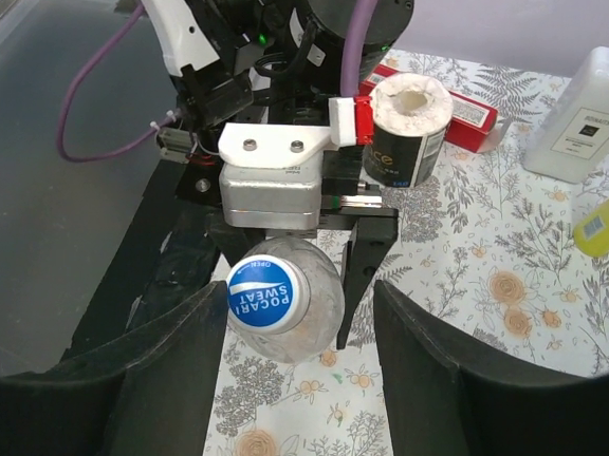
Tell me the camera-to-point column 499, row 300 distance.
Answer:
~18.4 inches
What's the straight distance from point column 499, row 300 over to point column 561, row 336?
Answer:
~2.8 inches
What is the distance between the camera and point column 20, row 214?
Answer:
~21.3 inches
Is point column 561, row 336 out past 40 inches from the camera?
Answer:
no
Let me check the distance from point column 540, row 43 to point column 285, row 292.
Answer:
~27.8 inches
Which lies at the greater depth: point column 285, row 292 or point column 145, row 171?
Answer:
point column 145, row 171
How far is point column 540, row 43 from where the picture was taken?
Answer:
~25.8 inches
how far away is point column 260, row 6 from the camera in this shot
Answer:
~10.0 inches
